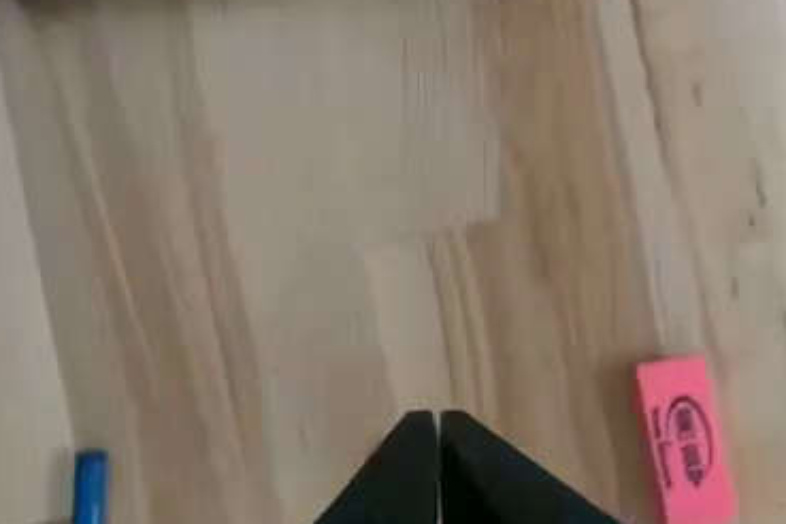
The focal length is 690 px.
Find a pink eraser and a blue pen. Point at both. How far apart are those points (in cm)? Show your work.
Pink eraser: at (693, 478), depth ≈ 19.0 cm
Blue pen: at (92, 461), depth ≈ 18.4 cm
Offset in the image plane ≈ 16.4 cm
Depth offset = 19.0 − 18.4 = 0.6 cm
Total distance = √(offset in the image plane² + depth offset²) = √(16.4² + 0.6²) = 16.4 cm
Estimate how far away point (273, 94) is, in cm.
18.9
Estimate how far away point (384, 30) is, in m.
0.19
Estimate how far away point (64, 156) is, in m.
0.19
